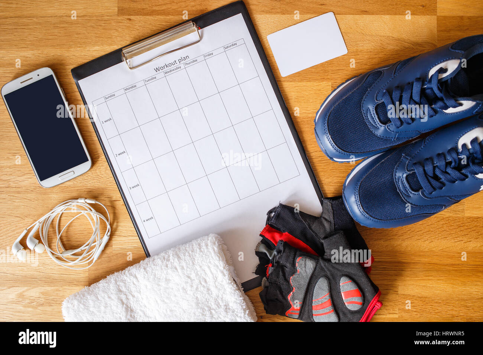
What does the white earbud at (59, 249) measure across? Tell me briefly. 8.0 centimeters or so.
Estimate the workout plan chart's real width, not how big it looks in the image. Answer in a sentence. I'd say 21.4 centimeters.
To grasp the black glove at (318, 285), what opening width is needed? Tell me briefly. Somewhere near 9.7 centimeters.
Checking: how far is the black glove at (318, 285) from my camera right now? Answer in a sentence. It's about 40.2 centimeters away.
If I'm looking through this camera, how far away is the blank white card? Tell me briefly. Close to 43.1 centimeters.
How much does the blank white card measure along its longest side? Tell me briefly. Somewhere around 8.5 centimeters.
